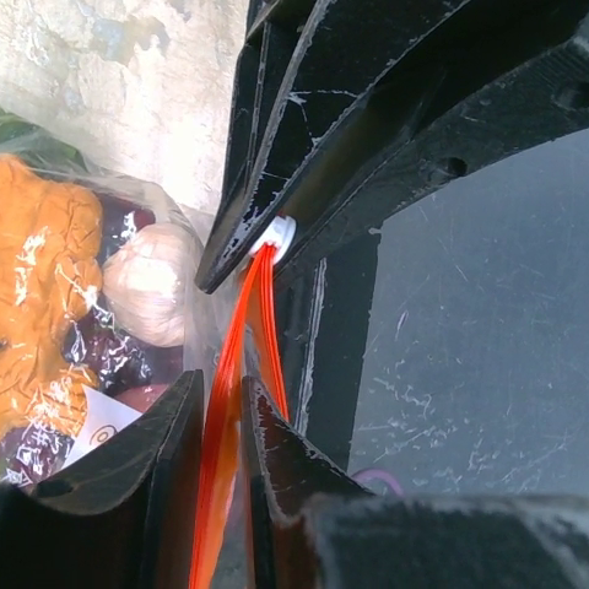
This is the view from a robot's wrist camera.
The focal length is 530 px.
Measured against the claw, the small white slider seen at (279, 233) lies right.
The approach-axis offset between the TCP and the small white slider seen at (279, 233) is 0.031 meters.
